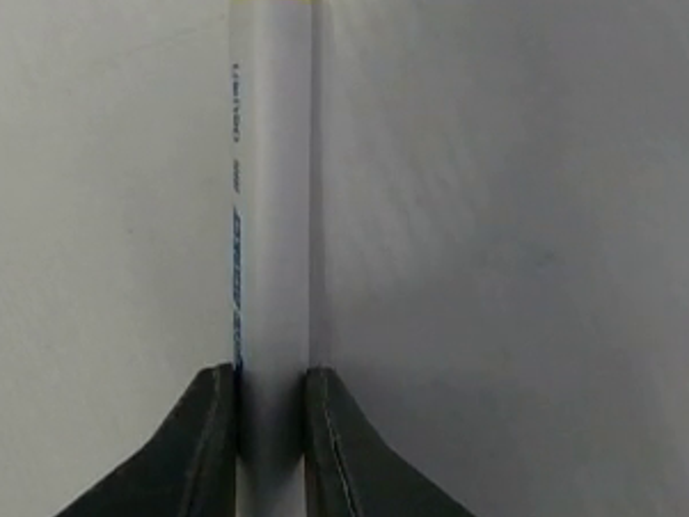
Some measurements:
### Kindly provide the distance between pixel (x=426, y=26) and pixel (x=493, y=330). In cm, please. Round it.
5 cm.

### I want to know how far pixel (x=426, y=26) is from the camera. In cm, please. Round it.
14 cm.

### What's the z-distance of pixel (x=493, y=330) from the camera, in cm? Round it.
14 cm.

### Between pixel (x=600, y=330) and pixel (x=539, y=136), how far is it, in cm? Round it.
3 cm.

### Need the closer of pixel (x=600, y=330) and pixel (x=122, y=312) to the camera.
Pixel (x=600, y=330).

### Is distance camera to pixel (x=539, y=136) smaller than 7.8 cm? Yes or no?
No.

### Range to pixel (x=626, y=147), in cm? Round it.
13 cm.

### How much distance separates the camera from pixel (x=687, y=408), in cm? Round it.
13 cm.

